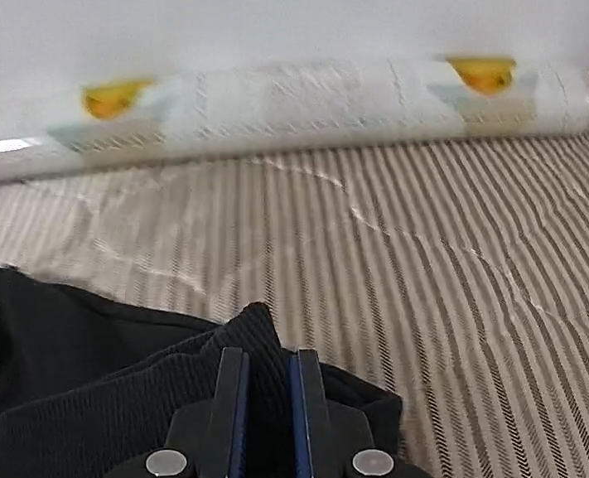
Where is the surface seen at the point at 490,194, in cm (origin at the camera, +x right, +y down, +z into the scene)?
(11.6, -2.6, 28.8)

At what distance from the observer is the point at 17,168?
0.293 metres

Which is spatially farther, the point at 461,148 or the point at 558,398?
the point at 461,148

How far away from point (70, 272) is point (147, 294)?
0.048m

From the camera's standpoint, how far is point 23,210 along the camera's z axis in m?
0.291

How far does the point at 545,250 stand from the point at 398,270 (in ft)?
0.281

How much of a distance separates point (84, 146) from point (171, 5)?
0.100 metres

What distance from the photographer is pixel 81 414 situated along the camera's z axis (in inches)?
5.96

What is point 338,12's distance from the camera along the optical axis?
0.292m

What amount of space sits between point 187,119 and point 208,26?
0.196 feet

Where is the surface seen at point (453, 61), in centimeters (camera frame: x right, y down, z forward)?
(10.5, -11.5, 31.2)

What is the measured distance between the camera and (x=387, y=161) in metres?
0.313

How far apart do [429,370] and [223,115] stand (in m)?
0.181

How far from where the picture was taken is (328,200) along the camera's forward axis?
28.8cm

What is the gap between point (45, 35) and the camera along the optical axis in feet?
0.914

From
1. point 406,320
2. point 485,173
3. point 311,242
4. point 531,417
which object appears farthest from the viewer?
point 485,173

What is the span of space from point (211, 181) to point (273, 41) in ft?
0.312

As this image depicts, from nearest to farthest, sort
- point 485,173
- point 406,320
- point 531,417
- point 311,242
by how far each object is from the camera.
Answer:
point 531,417, point 406,320, point 311,242, point 485,173

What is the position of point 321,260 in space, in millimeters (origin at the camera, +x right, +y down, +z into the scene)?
(13, 11, 257)

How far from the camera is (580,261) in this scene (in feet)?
0.811

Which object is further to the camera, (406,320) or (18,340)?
(406,320)

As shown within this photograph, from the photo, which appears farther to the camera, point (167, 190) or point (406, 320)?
point (167, 190)

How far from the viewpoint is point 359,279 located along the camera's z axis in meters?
0.247
